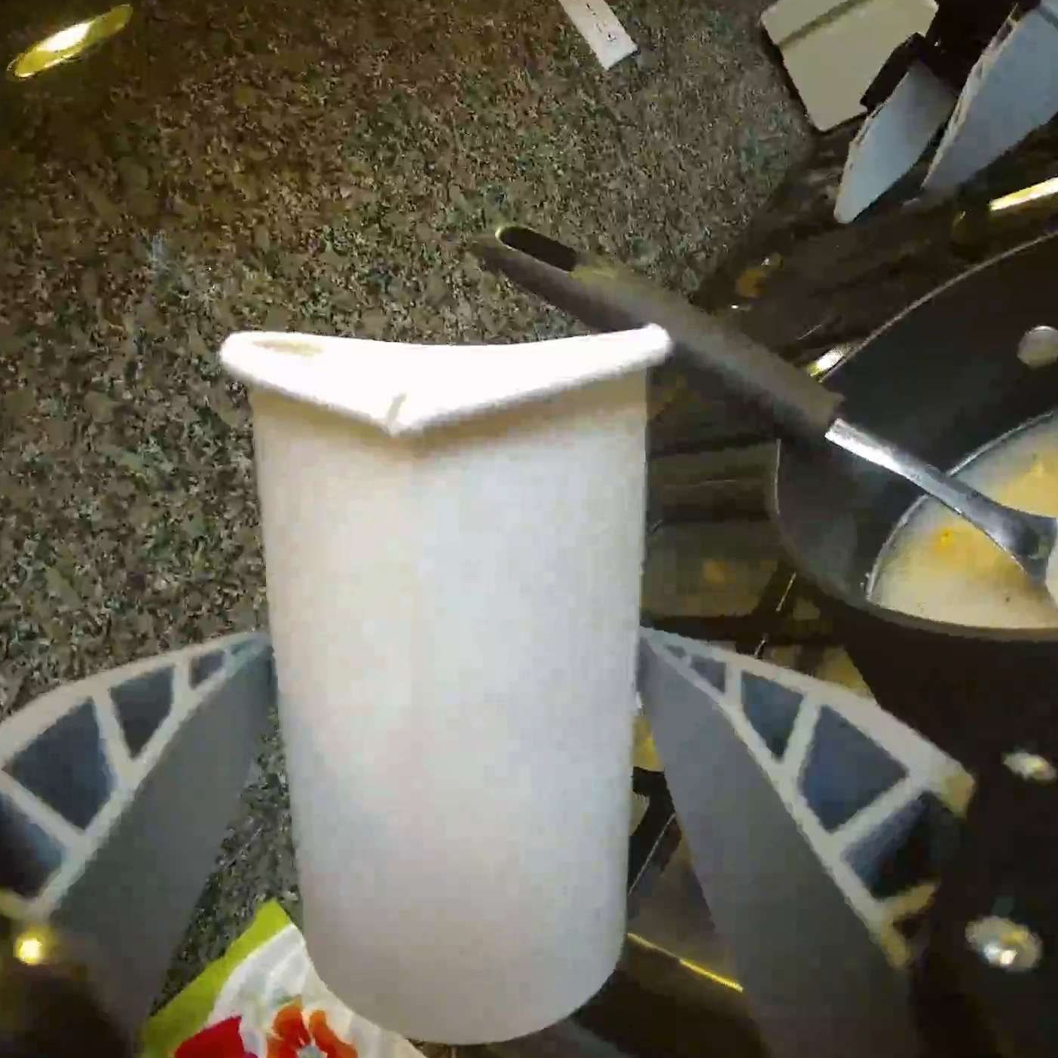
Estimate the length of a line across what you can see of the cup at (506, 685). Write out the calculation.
True size ≈ 5.1 cm
Opposite edges: (276, 689), (636, 683)
Size in pixels = sqrt((636 - 276)^2 + (689 - 683)^2) = 360 px
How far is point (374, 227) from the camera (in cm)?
56.8
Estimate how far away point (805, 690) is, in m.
0.086
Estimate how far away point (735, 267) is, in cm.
66.1
